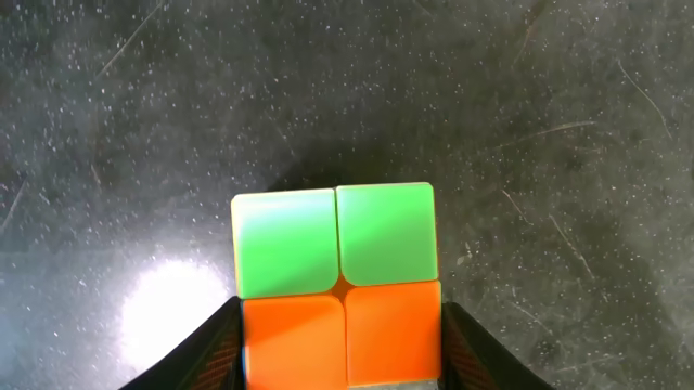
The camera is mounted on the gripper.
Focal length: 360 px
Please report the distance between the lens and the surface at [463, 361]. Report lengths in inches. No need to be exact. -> The depth is 3 inches.
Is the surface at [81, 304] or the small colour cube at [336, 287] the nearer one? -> The nearer one is the small colour cube at [336, 287].
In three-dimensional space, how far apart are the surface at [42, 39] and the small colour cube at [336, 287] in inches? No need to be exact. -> Looks like 6 inches.
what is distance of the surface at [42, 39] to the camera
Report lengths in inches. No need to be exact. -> Somewhere near 5 inches.
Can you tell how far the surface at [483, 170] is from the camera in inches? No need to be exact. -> Around 6 inches.
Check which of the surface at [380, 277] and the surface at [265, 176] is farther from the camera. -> The surface at [265, 176], it's more distant.
